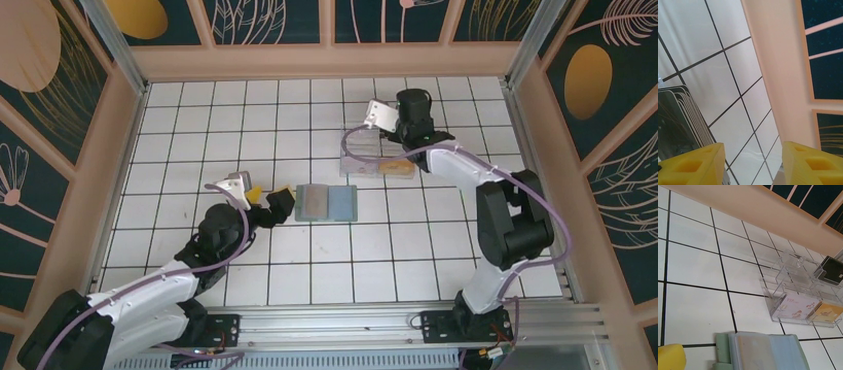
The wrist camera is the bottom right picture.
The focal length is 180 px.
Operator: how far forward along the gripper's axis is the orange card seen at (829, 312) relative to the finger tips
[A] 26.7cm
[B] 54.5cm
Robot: [A]
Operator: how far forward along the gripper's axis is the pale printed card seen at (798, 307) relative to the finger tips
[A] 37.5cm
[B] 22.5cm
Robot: [B]
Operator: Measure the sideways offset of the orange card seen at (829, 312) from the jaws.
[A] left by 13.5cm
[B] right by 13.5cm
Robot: [B]
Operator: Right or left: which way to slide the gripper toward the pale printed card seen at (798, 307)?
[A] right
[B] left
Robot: [A]
